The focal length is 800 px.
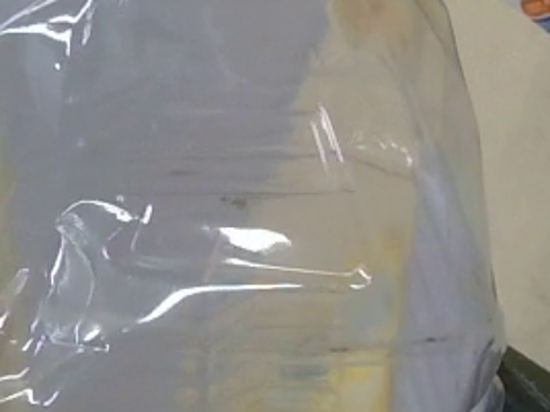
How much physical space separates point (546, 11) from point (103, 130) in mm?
317

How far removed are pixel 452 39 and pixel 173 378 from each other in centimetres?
53.2

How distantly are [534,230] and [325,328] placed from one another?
0.414m

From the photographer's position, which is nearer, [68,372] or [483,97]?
[68,372]

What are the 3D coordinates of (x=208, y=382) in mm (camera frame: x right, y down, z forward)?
(-8, 20, 91)

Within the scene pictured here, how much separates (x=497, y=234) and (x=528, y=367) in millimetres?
400

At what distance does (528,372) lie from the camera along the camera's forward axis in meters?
0.115

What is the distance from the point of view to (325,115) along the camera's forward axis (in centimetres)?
9.4

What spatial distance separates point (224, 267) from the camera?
0.292 feet

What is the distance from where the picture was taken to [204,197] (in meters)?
0.090

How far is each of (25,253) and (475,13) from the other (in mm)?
536

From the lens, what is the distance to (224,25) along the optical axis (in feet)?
0.300

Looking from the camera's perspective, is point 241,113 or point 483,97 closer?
point 241,113

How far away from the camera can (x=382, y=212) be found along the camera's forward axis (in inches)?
3.68

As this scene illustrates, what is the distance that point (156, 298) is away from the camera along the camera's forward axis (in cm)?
8.9

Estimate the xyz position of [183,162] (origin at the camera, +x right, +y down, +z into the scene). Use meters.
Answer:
(-0.010, -0.005, 0.090)

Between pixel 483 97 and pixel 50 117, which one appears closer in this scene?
pixel 50 117

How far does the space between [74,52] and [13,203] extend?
19 millimetres

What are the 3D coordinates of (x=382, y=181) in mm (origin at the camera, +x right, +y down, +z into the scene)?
(13, -3, 94)

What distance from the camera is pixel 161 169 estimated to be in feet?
0.295

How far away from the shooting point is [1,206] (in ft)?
0.298
